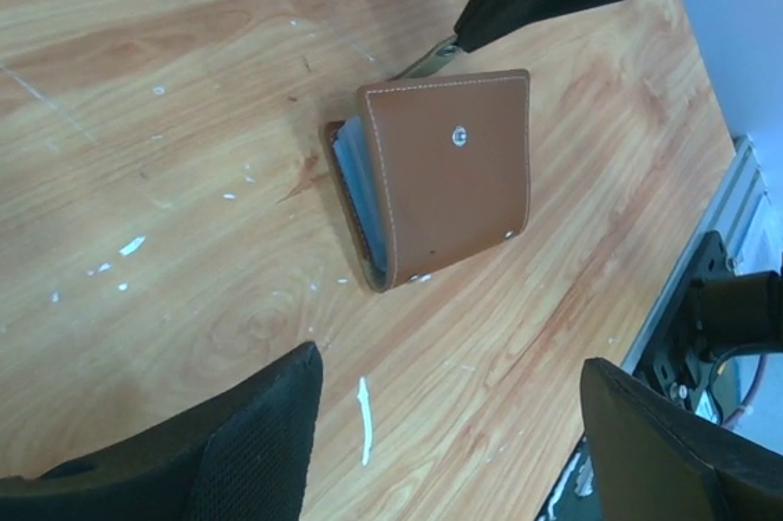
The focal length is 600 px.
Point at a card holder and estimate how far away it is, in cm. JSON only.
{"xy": [428, 154], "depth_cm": 24.8}
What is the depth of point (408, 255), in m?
0.24
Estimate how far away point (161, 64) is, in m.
0.20
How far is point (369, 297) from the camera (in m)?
0.25
